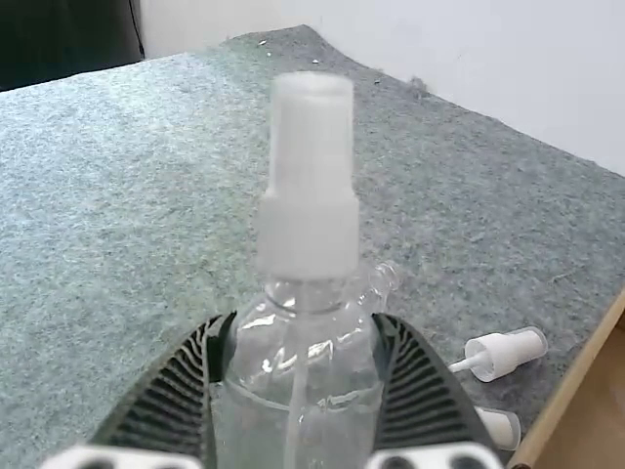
(1) Looking at this photo, what's the depth of the point at column 395, row 295 in m? No need to be exact.
Solution: 0.33 m
(2) Looking at this photo, what's the depth of the point at column 121, row 257 in m? No need to be exact.
Solution: 0.32 m
(3) Looking at this photo, what's the depth of the point at column 311, row 379 in m? No need to be exact.
Solution: 0.12 m
(4) Looking at this photo, what's the depth of the point at column 342, row 47 in m? No need to be exact.
Solution: 0.69 m
(5) Looking at this photo, what's the depth of the point at column 309, row 98 in m? No need to be exact.
Solution: 0.10 m
